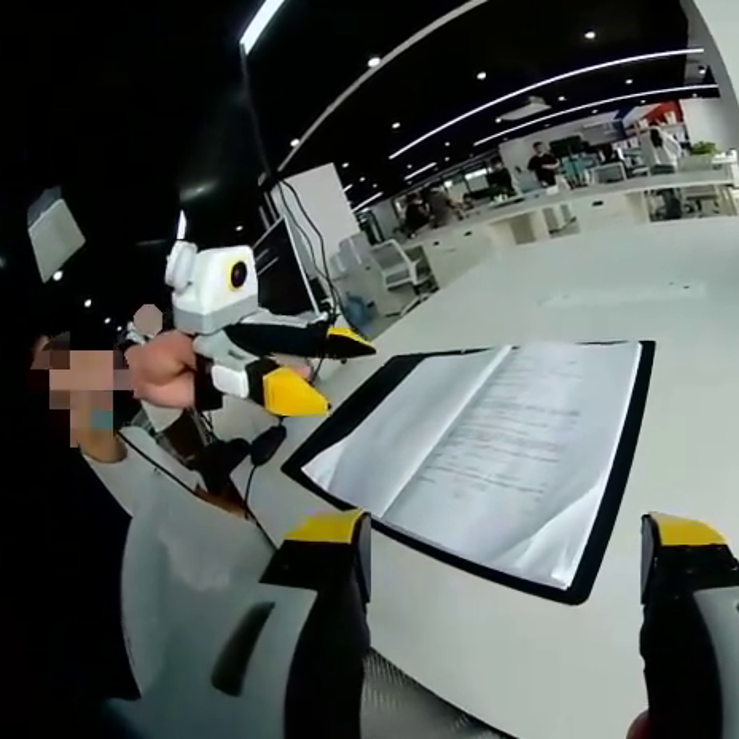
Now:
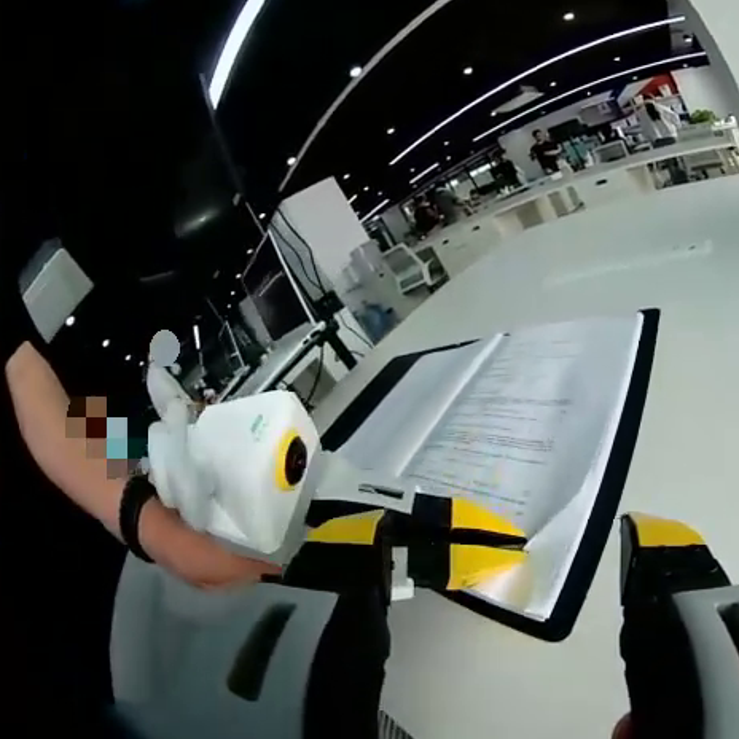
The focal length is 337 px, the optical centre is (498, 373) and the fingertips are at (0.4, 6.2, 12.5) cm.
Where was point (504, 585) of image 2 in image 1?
[524, 559]
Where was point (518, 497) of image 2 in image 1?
[536, 487]
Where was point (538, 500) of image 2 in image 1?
[554, 490]
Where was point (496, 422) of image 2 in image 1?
[511, 425]
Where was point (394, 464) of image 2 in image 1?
[411, 455]
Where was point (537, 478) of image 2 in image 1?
[552, 473]
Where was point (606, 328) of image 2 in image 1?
[608, 354]
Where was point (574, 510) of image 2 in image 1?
[586, 502]
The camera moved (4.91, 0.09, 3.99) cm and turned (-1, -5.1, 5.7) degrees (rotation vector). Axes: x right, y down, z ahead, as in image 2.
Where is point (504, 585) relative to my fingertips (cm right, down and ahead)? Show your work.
Match in image 1: (524, 559)
Lens distortion: too large to triangulate
Depth by eye ≈ 16.2 cm
Right of the camera ≈ 0.3 cm
Down from the camera ≈ 11.9 cm
Offset = (right, down, depth) − fingertips = (0.3, 11.9, 16.2) − (0.4, 6.2, 12.5) = (-0.1, 5.7, 3.7) cm
Between the fingers? no
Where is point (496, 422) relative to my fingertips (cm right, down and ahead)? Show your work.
Match in image 1: (511, 425)
Lens distortion: small
Without the rotation = (511, 425) rotated by (1, 5.1, -5.7) degrees = (546, 416)
Disparity in x = 546 − 496 = 50 px
Pixels from centre = 546 − 498 = 48 px
Depth = (focal length × move right − pixels from centre × move ahead) ÷ disparity = (337 × 4.91 − 48 × 3.99) ÷ 50 = (1654.67 − 191.52) ÷ 50 = 1463.15 ÷ 50 = 29.3 cm
Right of the camera = (x − centre x) × depth ÷ focal length = (496 − 498) × 29.3 ÷ 337 = -0.2 cm
Down from the camera = (y − centre y) × depth ÷ focal length = (422 − 373) × 29.3 ÷ 337 = 4.3 cm
Offset = (right, down, depth) − fingertips = (-0.2, 4.3, 29.3) − (0.4, 6.2, 12.5) = (-0.6, -1.9, 16.8) cm
Between the fingers? no
